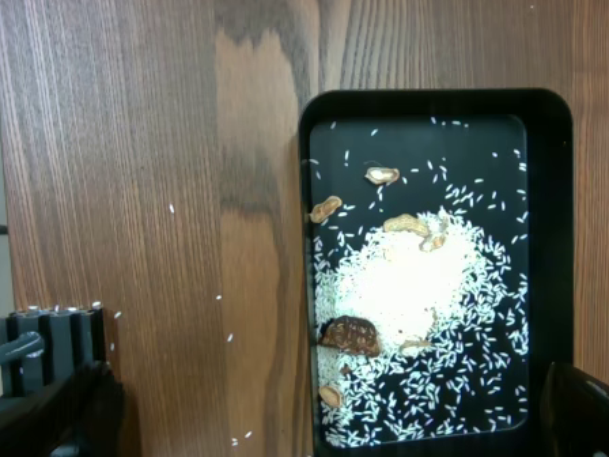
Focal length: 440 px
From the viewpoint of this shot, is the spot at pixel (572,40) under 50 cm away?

Yes

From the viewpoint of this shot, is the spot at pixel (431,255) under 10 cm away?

No

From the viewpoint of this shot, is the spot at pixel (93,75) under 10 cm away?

No

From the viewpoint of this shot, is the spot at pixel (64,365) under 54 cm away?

Yes

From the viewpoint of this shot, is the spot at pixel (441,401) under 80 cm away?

Yes

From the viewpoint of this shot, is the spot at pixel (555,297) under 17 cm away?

No

